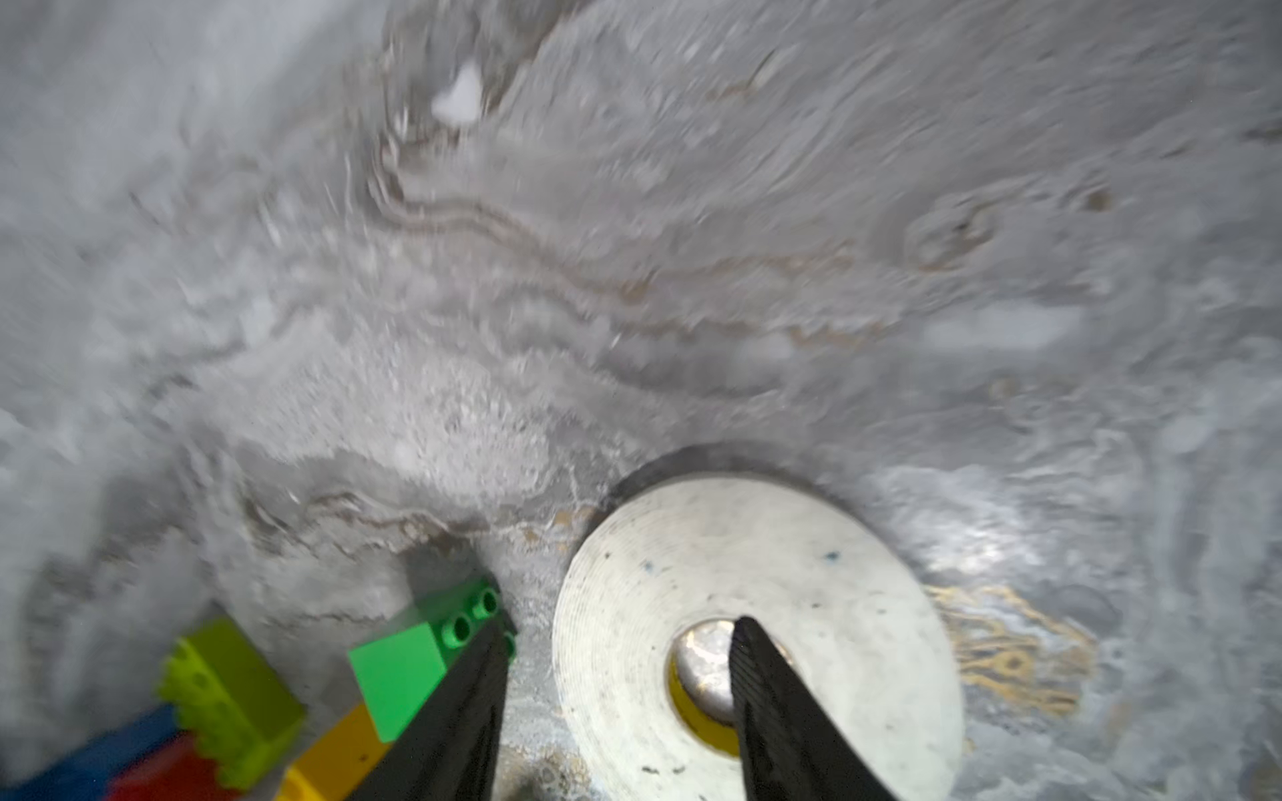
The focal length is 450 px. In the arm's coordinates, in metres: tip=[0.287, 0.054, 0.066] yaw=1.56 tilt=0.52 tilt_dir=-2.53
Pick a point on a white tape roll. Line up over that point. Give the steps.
White tape roll: pixel (762, 554)
Where the gripper would land: (672, 560)
Offset right in the image ≈ 0.027 m
Offset up in the image ≈ 0.005 m
Image right, in the arm's axes = (cos(yaw), sin(yaw)) = (cos(1.56), sin(1.56)) = (0.011, 1.000)
Image up, in the arm's axes = (-sin(yaw), cos(yaw)) = (-1.000, 0.011)
Move = offset right * image right + offset up * image up = 0.027 * (0.011, 1.000) + 0.005 * (-1.000, 0.011) = (-0.005, 0.027) m
Goal = tip + move = (0.287, 0.054) + (-0.005, 0.027) = (0.282, 0.081) m
Distance to move = sqrt((-0.005)^2 + 0.027^2) = 0.027 m
Lined up before moving (within 0.02 m)? 0.027 >= 0.02, so no
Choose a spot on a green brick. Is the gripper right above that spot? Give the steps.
Green brick: pixel (410, 658)
Where the gripper would land: (672, 560)
Offset right in the image ≈ -0.082 m
Offset up in the image ≈ -0.034 m
Image right, in the arm's axes = (cos(yaw), sin(yaw)) = (cos(1.56), sin(1.56)) = (0.011, 1.000)
Image up, in the arm's axes = (-sin(yaw), cos(yaw)) = (-1.000, 0.011)
Move = offset right * image right + offset up * image up = -0.082 * (0.011, 1.000) + (-0.034) * (-1.000, 0.011) = (0.033, -0.082) m
Goal = tip + move = (0.287, 0.054) + (0.033, -0.082) = (0.320, -0.028) m
Distance to move = sqrt(0.033^2 + (-0.082)^2) = 0.088 m
Lined up (within 0.02 m)? 0.088 >= 0.02, so no
